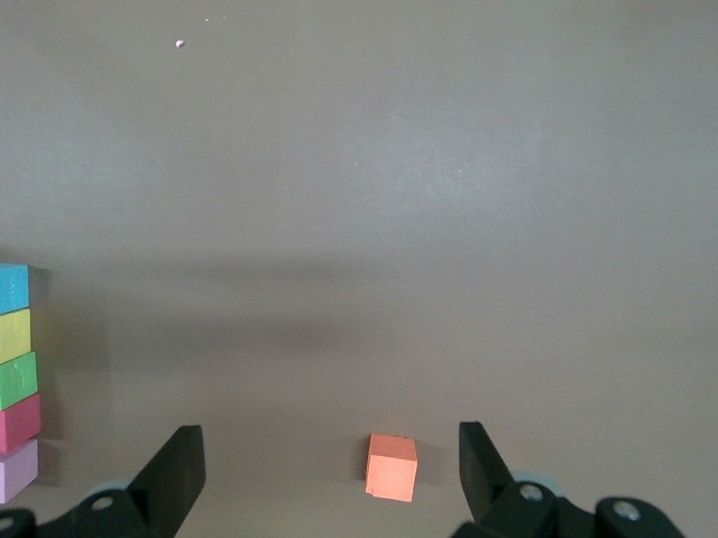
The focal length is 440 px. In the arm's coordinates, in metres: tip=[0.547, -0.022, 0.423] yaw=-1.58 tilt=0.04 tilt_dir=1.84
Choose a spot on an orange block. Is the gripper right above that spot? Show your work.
Orange block: at (393, 462)
Spot straight below the gripper: (363, 274)
Offset right in the picture ≈ 0.035 m
Offset up in the picture ≈ -0.241 m
Picture right, in the arm's axes = (cos(yaw), sin(yaw)) = (cos(-1.58), sin(-1.58)) = (-0.009, -1.000)
Picture up, in the arm's axes = (-sin(yaw), cos(yaw)) = (1.000, -0.009)
Move = offset right · picture right + offset up · picture up = 0.035 · (-0.009, -1.000) + (-0.241) · (1.000, -0.009) = (-0.241, -0.033) m
New position = tip + move = (0.547, -0.022) + (-0.241, -0.033) = (0.306, -0.055) m
Distance to move = √((-0.241)² + (-0.033)²) = 0.243 m
Lined up (within 0.02 m)? 0.243 ≥ 0.02, so no
